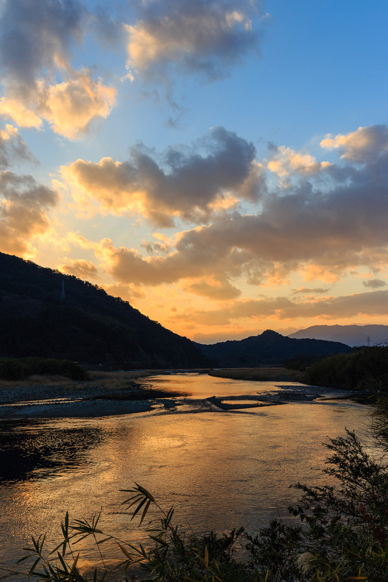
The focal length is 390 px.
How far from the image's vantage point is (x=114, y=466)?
1403 centimetres

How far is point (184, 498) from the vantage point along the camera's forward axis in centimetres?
1049

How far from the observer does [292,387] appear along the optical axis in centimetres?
5287

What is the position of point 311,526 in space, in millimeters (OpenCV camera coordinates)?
(1591, 3195, 5276)

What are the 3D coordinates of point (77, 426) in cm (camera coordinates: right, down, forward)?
(-693, 813, 2284)

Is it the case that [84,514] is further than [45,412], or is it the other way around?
[45,412]

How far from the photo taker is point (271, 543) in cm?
583

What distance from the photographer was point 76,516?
9323mm

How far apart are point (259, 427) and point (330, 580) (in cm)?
1943

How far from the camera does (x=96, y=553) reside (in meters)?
7.50

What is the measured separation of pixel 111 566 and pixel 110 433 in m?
14.3

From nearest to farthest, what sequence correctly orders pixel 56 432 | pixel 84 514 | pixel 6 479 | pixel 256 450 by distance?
pixel 84 514
pixel 6 479
pixel 256 450
pixel 56 432

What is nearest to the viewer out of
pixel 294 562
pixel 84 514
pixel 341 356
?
pixel 294 562

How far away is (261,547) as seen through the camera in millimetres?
5892

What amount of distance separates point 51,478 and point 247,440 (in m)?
9.44

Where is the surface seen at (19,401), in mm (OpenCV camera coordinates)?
(-16172, 10351, 35481)

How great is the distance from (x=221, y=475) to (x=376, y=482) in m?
8.13

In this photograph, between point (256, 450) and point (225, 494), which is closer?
point (225, 494)

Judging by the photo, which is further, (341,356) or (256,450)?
(341,356)

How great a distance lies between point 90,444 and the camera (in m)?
18.0

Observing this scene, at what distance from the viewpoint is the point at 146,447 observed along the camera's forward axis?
1725 cm

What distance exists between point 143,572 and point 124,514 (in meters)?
2.96

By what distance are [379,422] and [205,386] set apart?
54.8 meters
